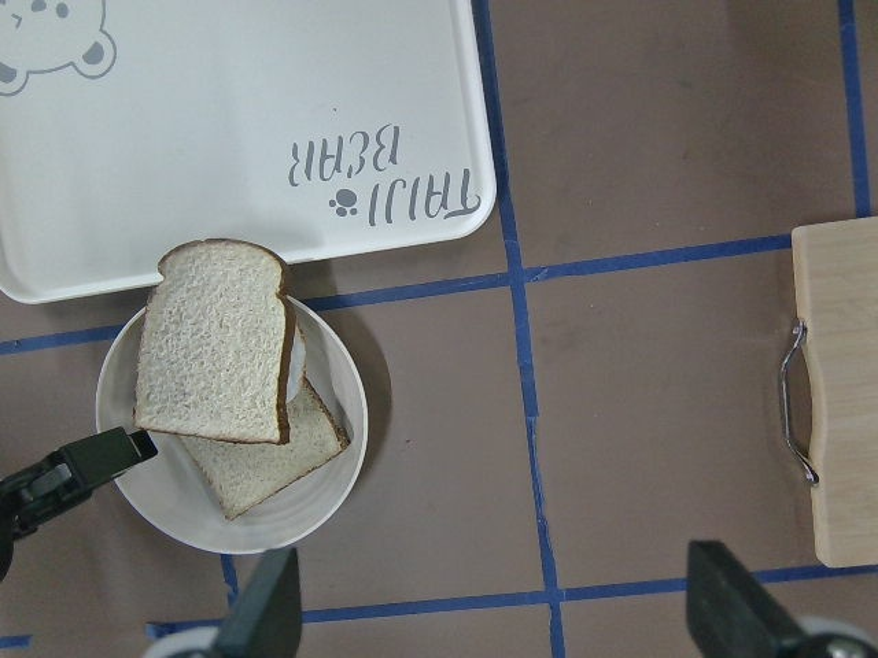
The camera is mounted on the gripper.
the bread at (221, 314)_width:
103 mm
